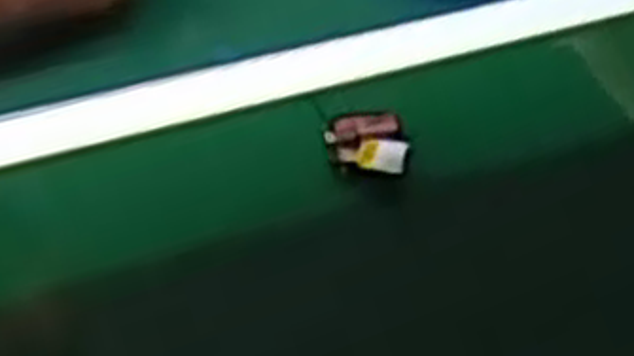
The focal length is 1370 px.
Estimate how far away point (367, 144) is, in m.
0.665
